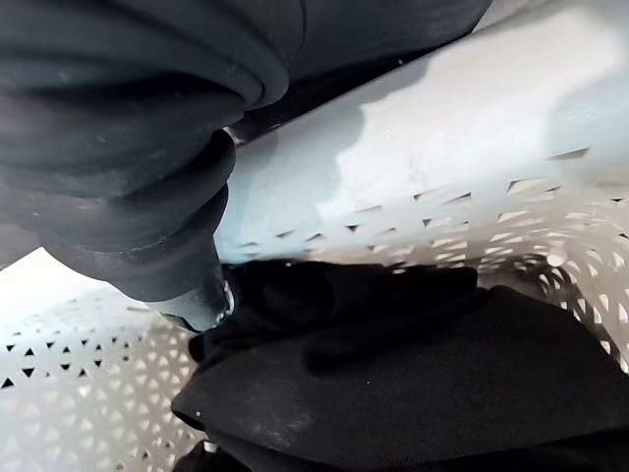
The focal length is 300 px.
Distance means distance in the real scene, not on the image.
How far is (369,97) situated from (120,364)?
233 millimetres

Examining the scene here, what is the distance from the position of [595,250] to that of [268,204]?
0.15m

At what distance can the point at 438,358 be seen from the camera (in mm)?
115

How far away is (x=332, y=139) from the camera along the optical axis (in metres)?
0.07

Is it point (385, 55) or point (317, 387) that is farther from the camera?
point (317, 387)

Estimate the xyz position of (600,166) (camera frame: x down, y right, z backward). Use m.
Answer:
(-0.021, 0.075, -0.074)

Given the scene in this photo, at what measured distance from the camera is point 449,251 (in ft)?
0.42

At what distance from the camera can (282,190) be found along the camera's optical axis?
0.08m

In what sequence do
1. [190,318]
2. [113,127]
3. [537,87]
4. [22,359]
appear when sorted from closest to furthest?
[113,127]
[537,87]
[190,318]
[22,359]

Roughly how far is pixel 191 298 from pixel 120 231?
0.04 metres

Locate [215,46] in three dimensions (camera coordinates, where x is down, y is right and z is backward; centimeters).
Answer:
(-2.8, -1.3, -4.2)

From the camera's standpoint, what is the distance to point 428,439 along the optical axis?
10.4cm

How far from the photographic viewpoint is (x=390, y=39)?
2.43 inches

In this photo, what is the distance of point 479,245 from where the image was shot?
0.13m

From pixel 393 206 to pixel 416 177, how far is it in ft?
0.04

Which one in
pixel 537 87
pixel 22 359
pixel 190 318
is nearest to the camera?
pixel 537 87

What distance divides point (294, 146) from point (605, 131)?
71mm

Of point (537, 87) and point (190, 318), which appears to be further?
point (190, 318)

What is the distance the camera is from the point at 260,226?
0.307 ft

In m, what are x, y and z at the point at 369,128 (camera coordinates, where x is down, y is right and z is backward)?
(-0.028, 0.015, -0.069)

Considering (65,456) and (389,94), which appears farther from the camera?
(65,456)

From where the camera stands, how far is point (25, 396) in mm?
160
